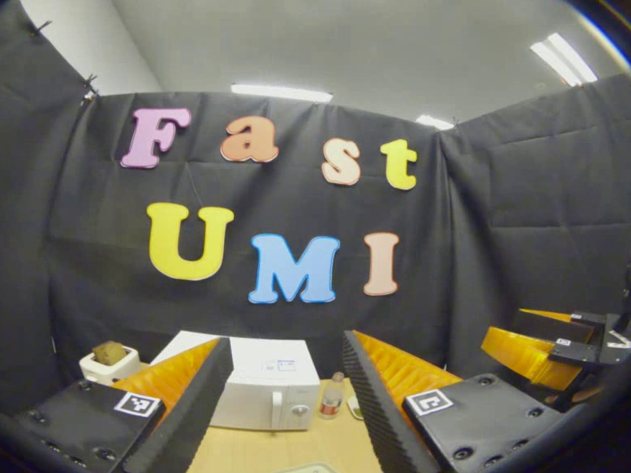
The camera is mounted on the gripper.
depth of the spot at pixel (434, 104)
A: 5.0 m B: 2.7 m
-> B: 2.7 m
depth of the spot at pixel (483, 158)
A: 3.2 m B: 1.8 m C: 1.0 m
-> C: 1.0 m
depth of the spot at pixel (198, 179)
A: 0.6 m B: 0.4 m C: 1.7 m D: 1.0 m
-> D: 1.0 m
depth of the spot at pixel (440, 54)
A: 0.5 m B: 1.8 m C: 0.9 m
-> B: 1.8 m
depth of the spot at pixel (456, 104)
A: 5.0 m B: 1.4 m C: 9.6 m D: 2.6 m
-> D: 2.6 m
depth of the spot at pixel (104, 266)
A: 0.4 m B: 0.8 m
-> B: 0.8 m
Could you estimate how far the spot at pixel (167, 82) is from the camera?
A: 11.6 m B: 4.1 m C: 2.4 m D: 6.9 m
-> C: 2.4 m
